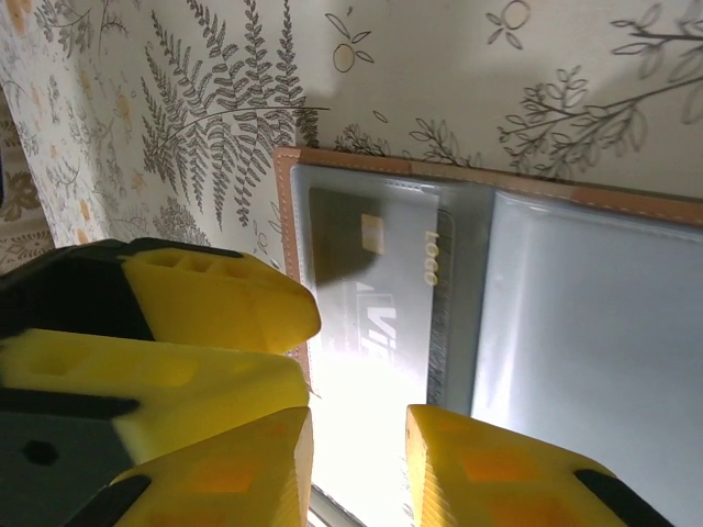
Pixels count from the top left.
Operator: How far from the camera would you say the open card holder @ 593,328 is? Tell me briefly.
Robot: 0.091 m or so.
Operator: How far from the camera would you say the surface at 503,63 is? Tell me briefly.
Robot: 0.096 m or so.
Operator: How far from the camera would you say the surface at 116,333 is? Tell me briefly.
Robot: 0.142 m or so.
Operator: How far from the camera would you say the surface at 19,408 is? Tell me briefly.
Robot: 0.075 m or so.
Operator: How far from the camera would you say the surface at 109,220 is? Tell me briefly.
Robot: 0.336 m or so.
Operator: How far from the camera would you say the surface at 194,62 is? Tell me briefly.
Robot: 0.181 m or so.
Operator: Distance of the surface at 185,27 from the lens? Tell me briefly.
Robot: 0.179 m, roughly.
